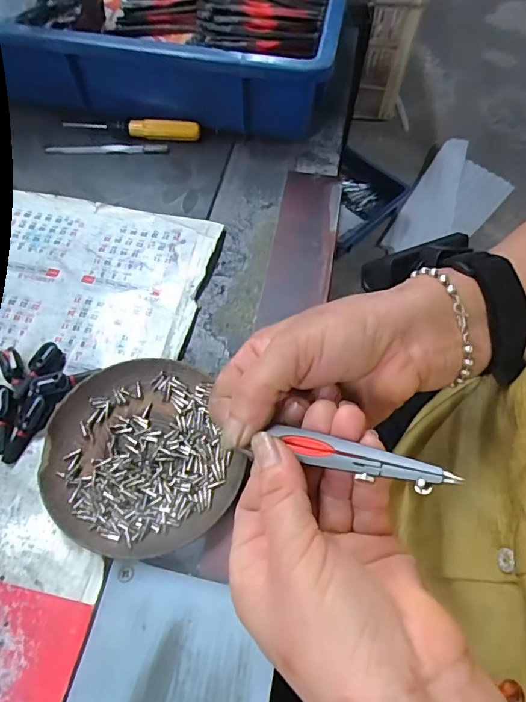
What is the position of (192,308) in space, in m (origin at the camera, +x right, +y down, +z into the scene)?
(-0.051, -0.031, 0.341)

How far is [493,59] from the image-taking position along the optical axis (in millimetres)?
1675

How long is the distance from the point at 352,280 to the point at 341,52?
750mm

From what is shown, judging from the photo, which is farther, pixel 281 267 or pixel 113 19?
pixel 113 19

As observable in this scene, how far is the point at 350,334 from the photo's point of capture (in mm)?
220

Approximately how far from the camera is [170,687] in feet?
0.748

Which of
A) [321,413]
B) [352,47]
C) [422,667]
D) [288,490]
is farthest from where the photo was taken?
[352,47]

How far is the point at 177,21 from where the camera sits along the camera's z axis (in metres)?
0.514

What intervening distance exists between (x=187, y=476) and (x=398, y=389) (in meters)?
0.130

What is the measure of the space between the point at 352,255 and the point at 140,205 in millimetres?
874

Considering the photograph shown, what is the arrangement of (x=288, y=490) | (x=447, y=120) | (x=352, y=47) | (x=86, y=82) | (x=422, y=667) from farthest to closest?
(x=447, y=120)
(x=352, y=47)
(x=86, y=82)
(x=288, y=490)
(x=422, y=667)

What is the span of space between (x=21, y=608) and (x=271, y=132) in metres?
0.401

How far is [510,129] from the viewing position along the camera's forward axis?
4.664ft

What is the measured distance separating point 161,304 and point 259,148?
187 mm

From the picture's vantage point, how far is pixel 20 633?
0.244 m

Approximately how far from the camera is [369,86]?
1.381 m

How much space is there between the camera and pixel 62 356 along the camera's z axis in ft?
1.063

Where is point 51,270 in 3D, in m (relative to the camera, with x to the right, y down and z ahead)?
(-0.161, -0.061, 0.360)

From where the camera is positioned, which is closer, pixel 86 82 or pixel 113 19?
pixel 86 82

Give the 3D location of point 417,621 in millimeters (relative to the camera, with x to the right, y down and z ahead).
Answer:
(55, 97, 169)

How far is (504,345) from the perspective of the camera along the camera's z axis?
0.830 feet

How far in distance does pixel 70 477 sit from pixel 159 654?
0.345 feet

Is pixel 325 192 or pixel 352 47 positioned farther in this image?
pixel 352 47
